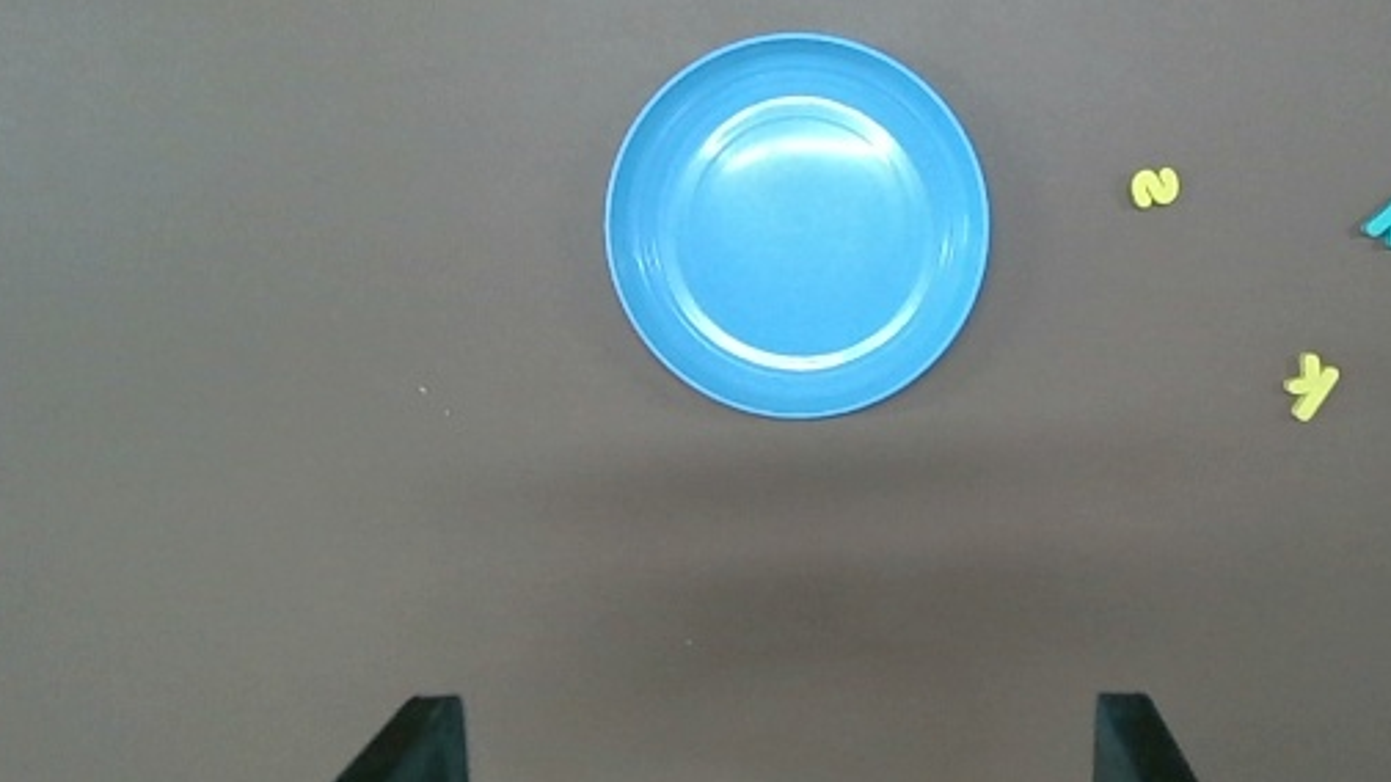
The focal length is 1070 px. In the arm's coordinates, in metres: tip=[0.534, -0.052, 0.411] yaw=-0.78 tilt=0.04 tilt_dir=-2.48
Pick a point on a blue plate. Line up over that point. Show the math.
Blue plate: pixel (797, 213)
Spot straight below the gripper: (836, 334)
Offset right in the image ≈ -0.019 m
Offset up in the image ≈ 0.065 m
Image right, in the arm's axes = (cos(yaw), sin(yaw)) = (cos(-0.78), sin(-0.78)) = (0.711, -0.703)
Image up, in the arm's axes = (-sin(yaw), cos(yaw)) = (0.703, 0.711)
Move = offset right × image right + offset up × image up = -0.019 × (0.711, -0.703) + 0.065 × (0.703, 0.711) = (0.032, 0.060) m
New position = tip + move = (0.534, -0.052) + (0.032, 0.060) = (0.566, 0.008) m
Length of the move = √(0.032² + 0.060²) = 0.068 m
Lined up before moving (within 0.02 m)? 0.068 ≥ 0.02, so no
